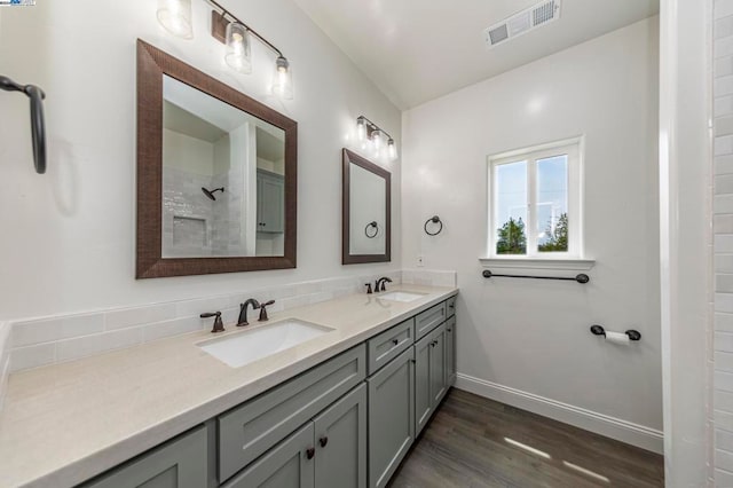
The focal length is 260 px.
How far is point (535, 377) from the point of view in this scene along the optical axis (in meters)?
1.96

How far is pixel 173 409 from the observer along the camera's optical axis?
552mm

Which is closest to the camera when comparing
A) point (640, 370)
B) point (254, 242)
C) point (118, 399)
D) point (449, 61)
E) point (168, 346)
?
point (118, 399)

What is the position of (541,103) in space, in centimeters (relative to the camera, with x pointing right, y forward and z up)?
(134, 198, 107)

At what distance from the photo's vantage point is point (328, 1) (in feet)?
5.05

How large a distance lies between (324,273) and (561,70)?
227cm

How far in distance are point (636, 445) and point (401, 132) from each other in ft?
9.74

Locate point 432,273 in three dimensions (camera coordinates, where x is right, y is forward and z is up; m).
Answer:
(0.62, 2.44, -0.28)

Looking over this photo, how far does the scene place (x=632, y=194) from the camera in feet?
5.43

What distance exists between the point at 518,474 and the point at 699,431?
0.93 metres

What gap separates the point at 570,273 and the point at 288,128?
2127mm

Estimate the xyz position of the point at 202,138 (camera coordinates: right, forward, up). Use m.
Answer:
(-0.72, 1.13, 0.47)

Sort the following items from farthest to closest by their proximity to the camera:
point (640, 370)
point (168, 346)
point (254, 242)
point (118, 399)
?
1. point (640, 370)
2. point (254, 242)
3. point (168, 346)
4. point (118, 399)

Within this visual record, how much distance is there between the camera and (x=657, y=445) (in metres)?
1.58

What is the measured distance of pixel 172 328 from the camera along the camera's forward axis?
3.33ft

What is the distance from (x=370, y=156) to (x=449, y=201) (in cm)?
82

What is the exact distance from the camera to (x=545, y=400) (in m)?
1.91

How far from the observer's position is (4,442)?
0.45 metres

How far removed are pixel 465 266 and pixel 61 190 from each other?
236cm

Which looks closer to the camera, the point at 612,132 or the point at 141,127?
the point at 141,127

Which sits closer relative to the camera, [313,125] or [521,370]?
[313,125]

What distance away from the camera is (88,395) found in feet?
2.01

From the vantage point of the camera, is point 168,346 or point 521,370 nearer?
point 168,346
